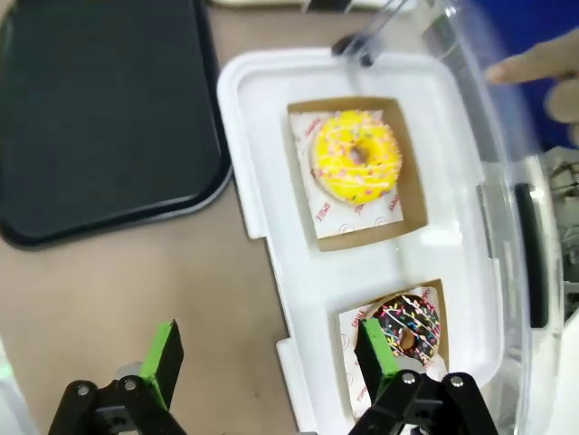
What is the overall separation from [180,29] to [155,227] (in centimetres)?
21.9

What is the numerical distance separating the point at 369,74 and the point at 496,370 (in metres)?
0.431

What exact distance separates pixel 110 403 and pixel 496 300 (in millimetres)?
448

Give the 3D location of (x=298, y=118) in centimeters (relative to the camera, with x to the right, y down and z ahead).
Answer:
(0.8, -10.6, 31.8)

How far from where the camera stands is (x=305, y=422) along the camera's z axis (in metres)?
0.285

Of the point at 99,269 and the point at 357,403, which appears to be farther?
the point at 357,403

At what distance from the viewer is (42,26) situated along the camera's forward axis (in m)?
0.258

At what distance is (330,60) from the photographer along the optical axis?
32.2 cm

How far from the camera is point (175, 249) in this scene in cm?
29.0

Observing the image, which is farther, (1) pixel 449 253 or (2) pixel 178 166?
(1) pixel 449 253

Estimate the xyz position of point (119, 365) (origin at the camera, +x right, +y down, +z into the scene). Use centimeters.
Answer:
(-16.5, 13.7, 26.7)

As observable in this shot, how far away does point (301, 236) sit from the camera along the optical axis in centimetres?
31.8

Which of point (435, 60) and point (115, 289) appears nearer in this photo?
point (115, 289)

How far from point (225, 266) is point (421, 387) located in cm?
23.8

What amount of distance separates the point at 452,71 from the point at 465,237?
22.7cm

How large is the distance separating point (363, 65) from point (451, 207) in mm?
203

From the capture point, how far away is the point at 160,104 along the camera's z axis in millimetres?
295

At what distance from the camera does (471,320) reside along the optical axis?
37.5 cm

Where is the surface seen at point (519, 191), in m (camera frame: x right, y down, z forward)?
(0.139, -0.020, 0.163)

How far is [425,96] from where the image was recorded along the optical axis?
0.379m

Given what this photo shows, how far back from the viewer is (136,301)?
277mm
